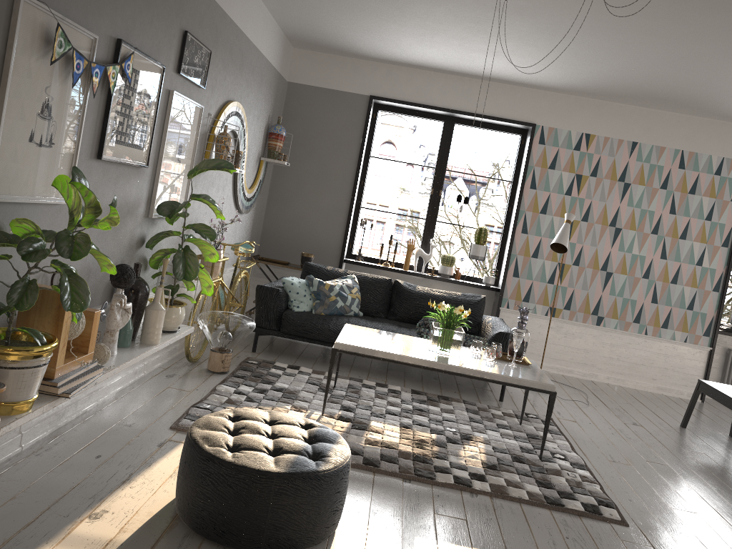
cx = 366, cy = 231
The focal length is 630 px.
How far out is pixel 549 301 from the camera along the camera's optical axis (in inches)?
272

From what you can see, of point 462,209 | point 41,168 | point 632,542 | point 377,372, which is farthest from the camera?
point 377,372

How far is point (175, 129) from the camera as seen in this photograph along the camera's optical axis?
13.3ft

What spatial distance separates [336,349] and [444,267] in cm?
315

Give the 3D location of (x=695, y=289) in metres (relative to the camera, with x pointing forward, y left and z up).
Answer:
(6.80, -3.55, -0.62)

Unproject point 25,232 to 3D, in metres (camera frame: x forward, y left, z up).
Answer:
(2.56, 1.38, -0.01)

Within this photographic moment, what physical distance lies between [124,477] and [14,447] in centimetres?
53

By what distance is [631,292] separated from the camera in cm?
685

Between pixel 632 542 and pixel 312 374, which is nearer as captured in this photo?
pixel 632 542

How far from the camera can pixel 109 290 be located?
11.8 ft

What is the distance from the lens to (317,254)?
706 cm

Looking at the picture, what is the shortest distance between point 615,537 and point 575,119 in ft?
15.4

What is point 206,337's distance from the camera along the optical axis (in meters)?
4.64

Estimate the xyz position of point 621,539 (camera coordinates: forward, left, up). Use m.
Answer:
(3.16, -1.28, -1.54)

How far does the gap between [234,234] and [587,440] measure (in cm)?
354

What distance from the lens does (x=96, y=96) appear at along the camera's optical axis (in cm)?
307

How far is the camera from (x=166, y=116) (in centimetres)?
391

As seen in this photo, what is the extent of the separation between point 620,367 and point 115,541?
5.84 m

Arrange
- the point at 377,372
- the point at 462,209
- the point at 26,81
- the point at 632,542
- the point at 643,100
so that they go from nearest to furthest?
the point at 26,81 < the point at 632,542 < the point at 462,209 < the point at 377,372 < the point at 643,100

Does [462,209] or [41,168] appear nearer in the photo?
[41,168]

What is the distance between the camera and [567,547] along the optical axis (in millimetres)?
2969

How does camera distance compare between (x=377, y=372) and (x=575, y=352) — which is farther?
(x=575, y=352)

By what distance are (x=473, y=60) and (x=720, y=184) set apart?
120 inches
